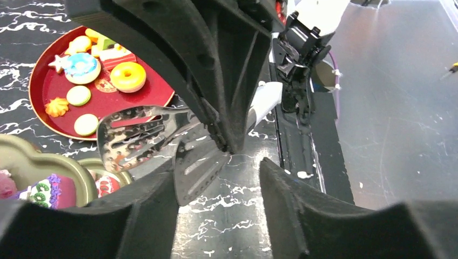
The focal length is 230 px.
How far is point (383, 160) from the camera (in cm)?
44.8
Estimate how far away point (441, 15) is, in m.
0.62
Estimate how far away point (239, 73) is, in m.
0.14
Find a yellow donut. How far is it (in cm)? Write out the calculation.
Position in the image: (128, 75)
Endpoints: (110, 77), (146, 77)
Size in the image = 146 - 110 = 36 px
True size: about 6.8 cm
Distance = focal length * true size / size in the image = 230 * 6.8 / 36 = 43.4 cm
